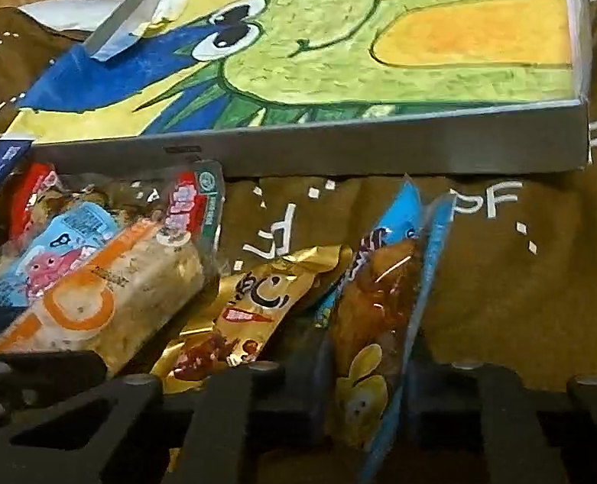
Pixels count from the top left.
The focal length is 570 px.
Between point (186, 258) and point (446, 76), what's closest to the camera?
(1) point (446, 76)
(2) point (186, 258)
(2)
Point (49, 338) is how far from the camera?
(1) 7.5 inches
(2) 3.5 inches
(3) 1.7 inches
(1)
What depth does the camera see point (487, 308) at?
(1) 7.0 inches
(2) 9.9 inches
(1)
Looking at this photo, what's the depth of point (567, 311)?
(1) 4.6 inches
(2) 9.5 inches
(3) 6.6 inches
(3)
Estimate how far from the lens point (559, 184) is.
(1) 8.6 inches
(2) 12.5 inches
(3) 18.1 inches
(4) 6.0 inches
(1)
